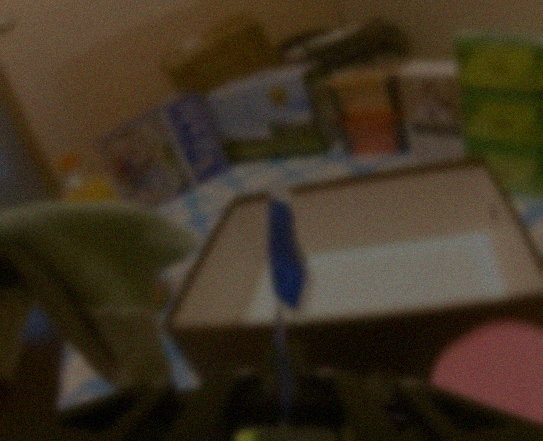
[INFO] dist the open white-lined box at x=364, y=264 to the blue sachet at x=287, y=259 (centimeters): 39.6
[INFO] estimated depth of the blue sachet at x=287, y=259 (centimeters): 13.5
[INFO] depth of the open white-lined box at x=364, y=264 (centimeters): 51.0
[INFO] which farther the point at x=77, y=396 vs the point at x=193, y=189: point at x=193, y=189
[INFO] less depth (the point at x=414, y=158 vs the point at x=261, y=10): point at x=414, y=158
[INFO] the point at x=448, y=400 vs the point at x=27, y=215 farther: point at x=27, y=215
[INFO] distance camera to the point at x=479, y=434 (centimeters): 5.7
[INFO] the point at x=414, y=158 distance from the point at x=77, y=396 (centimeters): 70.9
